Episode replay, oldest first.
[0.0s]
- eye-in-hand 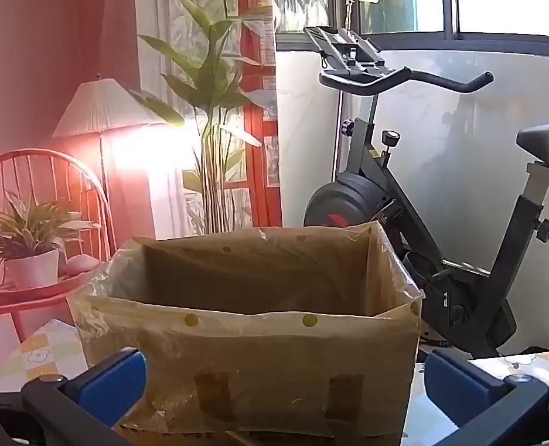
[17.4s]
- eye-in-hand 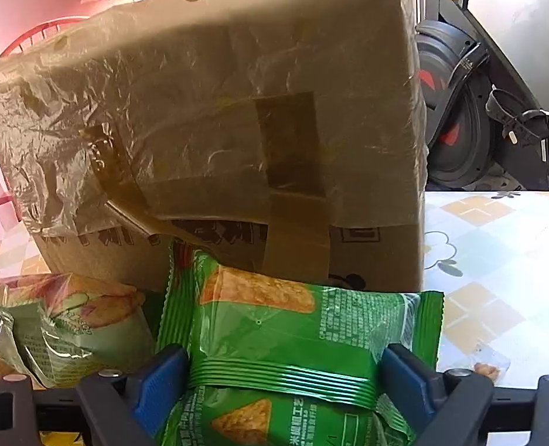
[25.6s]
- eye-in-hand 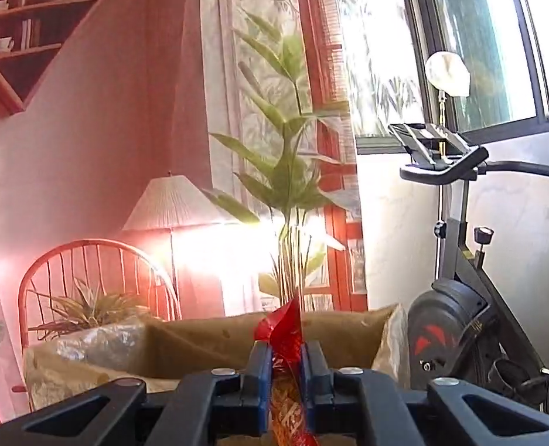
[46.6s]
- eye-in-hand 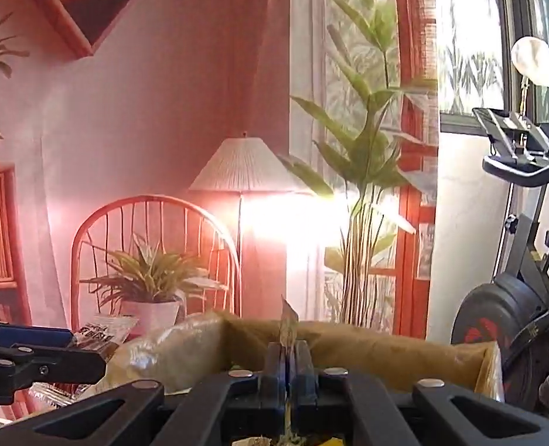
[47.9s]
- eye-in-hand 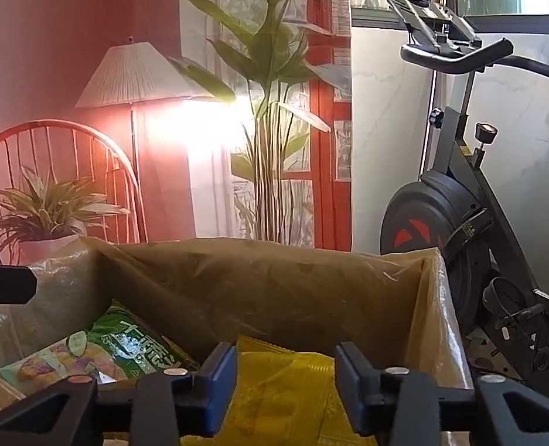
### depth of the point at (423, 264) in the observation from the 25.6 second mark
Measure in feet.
5.3

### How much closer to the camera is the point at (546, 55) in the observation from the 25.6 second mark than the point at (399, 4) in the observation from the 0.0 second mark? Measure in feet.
1.3

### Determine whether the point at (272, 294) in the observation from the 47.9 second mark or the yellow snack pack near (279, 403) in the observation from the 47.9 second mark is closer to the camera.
yellow snack pack near (279, 403) in the observation from the 47.9 second mark

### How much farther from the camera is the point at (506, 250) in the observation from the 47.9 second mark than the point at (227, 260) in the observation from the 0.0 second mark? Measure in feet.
1.4

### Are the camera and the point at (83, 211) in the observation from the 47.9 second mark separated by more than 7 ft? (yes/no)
no

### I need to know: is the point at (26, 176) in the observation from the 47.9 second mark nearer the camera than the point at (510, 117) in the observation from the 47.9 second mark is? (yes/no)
yes

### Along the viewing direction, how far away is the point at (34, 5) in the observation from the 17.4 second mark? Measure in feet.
2.5

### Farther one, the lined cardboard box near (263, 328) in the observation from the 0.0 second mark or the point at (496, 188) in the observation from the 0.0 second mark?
point at (496, 188) in the observation from the 0.0 second mark

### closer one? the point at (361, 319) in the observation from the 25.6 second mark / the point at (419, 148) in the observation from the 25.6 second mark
point at (361, 319) in the observation from the 25.6 second mark

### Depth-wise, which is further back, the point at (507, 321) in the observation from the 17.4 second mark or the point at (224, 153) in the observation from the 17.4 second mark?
point at (507, 321) in the observation from the 17.4 second mark

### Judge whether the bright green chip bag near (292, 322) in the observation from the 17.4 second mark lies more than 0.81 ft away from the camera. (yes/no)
no

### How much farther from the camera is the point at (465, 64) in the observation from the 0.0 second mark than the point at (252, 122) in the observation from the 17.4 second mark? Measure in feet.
3.4

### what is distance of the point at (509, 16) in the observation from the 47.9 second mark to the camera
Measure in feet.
3.9

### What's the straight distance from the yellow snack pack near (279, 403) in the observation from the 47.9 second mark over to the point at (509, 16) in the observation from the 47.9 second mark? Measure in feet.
4.9

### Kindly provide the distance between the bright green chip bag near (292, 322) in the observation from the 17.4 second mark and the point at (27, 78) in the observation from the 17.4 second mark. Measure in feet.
0.8

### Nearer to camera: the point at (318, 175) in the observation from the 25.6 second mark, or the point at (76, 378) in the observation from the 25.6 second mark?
point at (76, 378) in the observation from the 25.6 second mark

